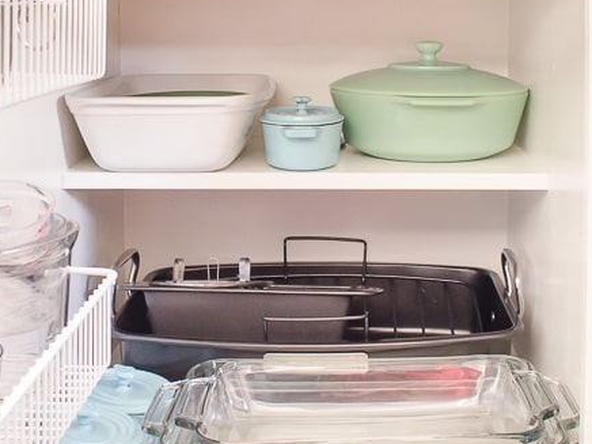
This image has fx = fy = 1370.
Query: If I drew a straight line from the mint green pot lid @ (428, 78) to the mint green casserole dish @ (429, 109), how long would it be? Answer in a sentence.
Result: The straight-line distance between the mint green pot lid @ (428, 78) and the mint green casserole dish @ (429, 109) is 0.04 m.
Query: If I'm looking through this camera, how far away is the mint green pot lid @ (428, 78)? Answer in a sentence.
Result: The z-distance from the camera to the mint green pot lid @ (428, 78) is 1.48 m.
Query: The white ceramic baking dish @ (169, 120) — depth? Answer in a sentence.
Result: The white ceramic baking dish @ (169, 120) sits 1.41 m from the camera.
Query: Need depth of pixel (587, 232) from the camera. Answer in a sentence.
Result: The camera is separated from pixel (587, 232) by 1.30 m.
